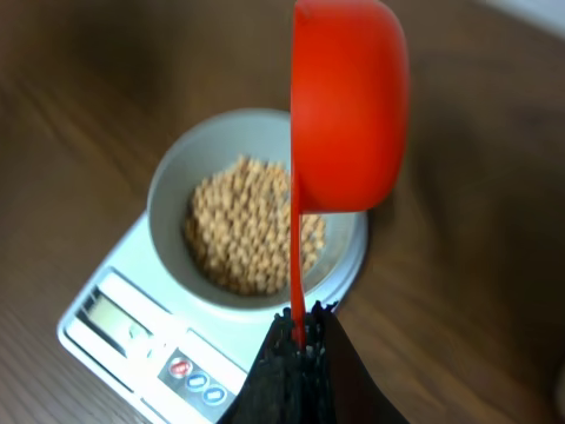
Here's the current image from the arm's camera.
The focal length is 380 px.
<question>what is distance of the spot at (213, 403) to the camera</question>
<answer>252 mm</answer>
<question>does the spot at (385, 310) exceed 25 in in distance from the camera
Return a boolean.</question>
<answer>false</answer>
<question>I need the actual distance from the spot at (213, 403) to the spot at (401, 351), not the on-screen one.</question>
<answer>136 mm</answer>
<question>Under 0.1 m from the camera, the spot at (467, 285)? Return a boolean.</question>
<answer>false</answer>
